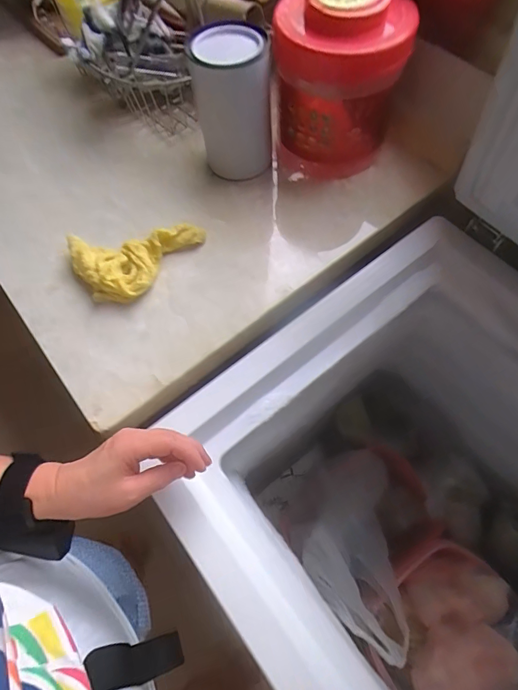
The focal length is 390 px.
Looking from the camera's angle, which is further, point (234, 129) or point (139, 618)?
point (234, 129)

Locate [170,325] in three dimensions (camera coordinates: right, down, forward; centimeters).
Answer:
(-10.5, -2.3, 46.6)

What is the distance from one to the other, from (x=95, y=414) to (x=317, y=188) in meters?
0.44

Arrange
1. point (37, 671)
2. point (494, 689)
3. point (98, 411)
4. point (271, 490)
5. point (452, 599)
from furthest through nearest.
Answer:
point (271, 490) → point (452, 599) → point (494, 689) → point (98, 411) → point (37, 671)

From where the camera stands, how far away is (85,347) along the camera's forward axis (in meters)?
0.46

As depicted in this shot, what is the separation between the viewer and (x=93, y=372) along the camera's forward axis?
44.5 centimetres

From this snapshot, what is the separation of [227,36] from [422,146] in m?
0.34

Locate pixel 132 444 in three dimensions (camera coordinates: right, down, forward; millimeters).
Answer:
(-107, 84, 333)

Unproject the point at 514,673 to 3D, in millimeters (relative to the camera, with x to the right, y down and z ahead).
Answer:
(392, 504, 600)

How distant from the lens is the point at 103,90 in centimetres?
65.9

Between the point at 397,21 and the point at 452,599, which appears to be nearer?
the point at 397,21

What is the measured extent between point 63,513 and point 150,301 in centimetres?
25.4

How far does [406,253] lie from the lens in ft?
1.74

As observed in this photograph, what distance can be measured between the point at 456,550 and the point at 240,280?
66.7 cm

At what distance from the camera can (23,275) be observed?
1.697ft

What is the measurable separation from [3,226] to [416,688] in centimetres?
92.1

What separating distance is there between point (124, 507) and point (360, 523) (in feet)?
2.02

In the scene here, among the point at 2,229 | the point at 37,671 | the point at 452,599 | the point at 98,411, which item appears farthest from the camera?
the point at 452,599

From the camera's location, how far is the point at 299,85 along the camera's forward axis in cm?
50.2

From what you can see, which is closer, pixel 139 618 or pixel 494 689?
pixel 139 618

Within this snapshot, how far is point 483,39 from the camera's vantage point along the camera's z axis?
0.52 m

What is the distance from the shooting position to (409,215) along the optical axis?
1.782 feet

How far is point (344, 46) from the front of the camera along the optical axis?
45.9 centimetres
